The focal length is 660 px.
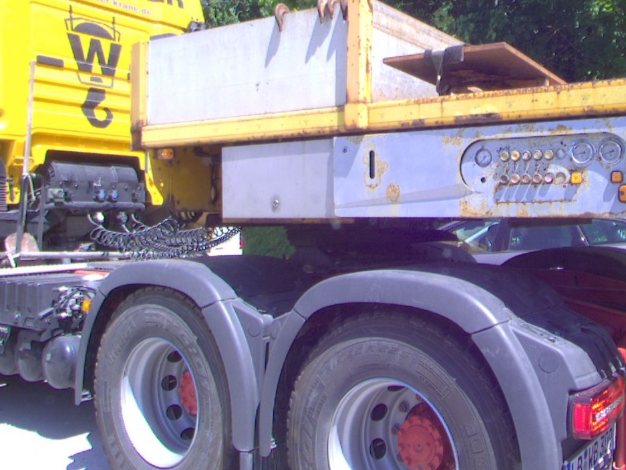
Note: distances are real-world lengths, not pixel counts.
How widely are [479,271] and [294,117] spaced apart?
2510mm

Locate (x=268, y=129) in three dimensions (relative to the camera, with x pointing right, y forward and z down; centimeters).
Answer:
(-17, 267, -41)

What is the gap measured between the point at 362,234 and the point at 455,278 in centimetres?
116

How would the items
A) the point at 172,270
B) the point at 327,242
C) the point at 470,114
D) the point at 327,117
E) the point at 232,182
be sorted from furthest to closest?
the point at 172,270 > the point at 232,182 > the point at 327,242 > the point at 327,117 > the point at 470,114

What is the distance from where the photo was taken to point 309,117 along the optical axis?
2.55 m

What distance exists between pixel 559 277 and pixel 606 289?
0.27m

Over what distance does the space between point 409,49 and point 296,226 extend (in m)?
0.88

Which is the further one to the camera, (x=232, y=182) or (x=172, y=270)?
(x=172, y=270)

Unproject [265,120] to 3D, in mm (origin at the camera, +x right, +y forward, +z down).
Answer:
(-184, 2705, -448)

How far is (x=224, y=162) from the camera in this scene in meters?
3.20

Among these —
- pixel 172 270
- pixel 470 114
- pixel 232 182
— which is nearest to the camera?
pixel 470 114

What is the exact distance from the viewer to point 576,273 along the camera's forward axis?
3545 millimetres

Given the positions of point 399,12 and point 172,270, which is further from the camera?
point 172,270

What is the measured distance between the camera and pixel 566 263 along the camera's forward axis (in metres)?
3.70

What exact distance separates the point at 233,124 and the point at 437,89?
90 centimetres

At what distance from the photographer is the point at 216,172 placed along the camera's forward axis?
11.8 feet

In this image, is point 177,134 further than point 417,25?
Yes

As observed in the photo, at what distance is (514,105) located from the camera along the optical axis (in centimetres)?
201

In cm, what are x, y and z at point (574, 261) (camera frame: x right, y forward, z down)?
(154, 369, 16)

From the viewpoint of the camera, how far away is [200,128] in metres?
2.93

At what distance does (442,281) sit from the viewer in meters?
4.03

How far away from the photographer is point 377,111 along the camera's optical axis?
7.54ft

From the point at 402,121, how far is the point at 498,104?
0.37 m
